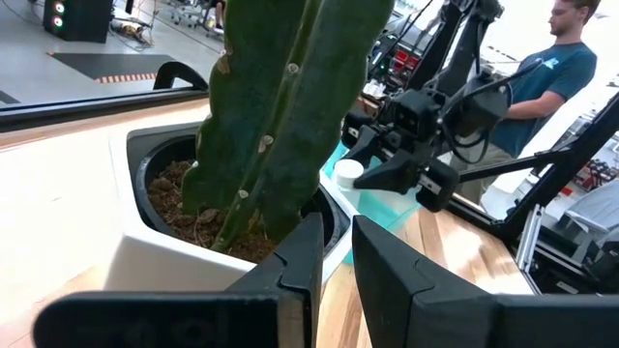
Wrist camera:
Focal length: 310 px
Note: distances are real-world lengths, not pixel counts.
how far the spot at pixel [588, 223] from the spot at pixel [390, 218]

roughly 224cm

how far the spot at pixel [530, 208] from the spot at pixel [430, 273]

roughly 77cm

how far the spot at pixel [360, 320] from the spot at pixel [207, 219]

roughly 23cm

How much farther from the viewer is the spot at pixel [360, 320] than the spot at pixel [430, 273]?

roughly 26cm

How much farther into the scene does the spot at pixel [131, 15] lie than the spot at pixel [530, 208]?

roughly 304cm

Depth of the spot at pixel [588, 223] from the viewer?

roughly 194cm

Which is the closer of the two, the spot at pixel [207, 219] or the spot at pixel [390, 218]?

the spot at pixel [207, 219]

